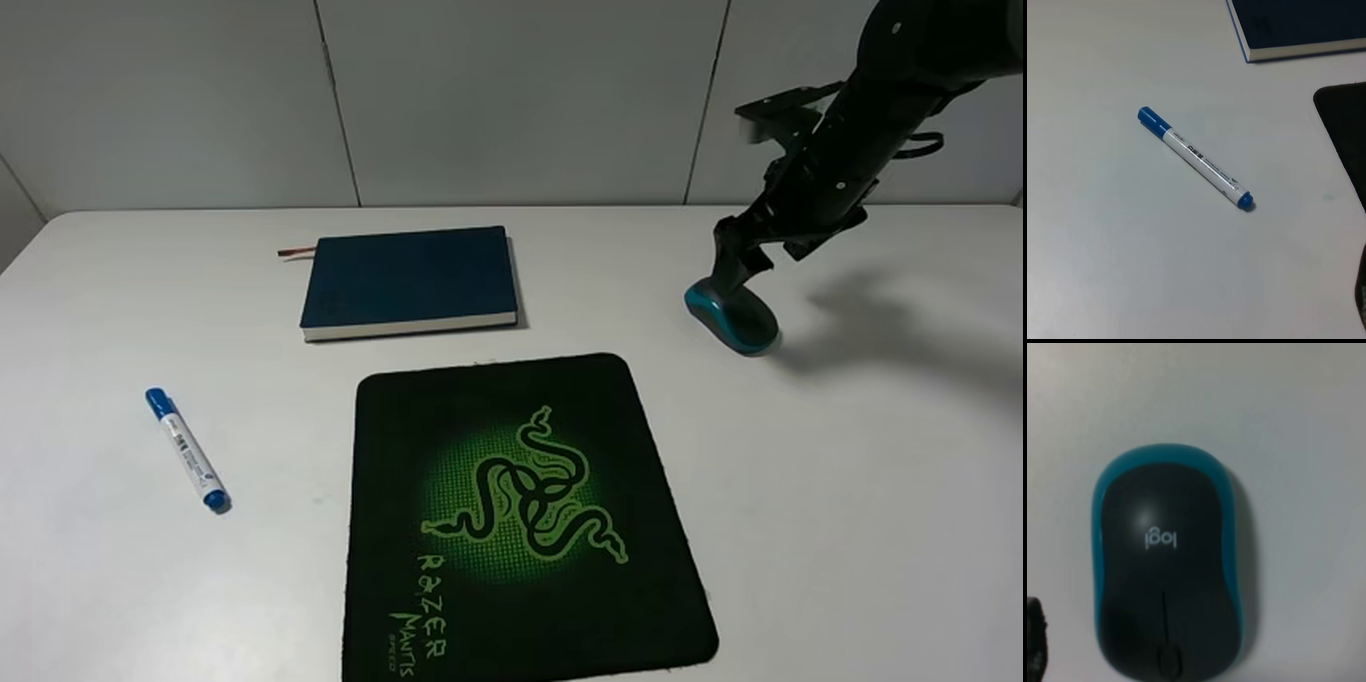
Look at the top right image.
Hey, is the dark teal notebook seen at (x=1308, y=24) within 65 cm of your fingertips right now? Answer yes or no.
Yes
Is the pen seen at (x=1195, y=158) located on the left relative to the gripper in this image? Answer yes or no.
No
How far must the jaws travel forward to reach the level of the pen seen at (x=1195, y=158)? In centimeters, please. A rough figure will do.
26 cm in the pointing direction.
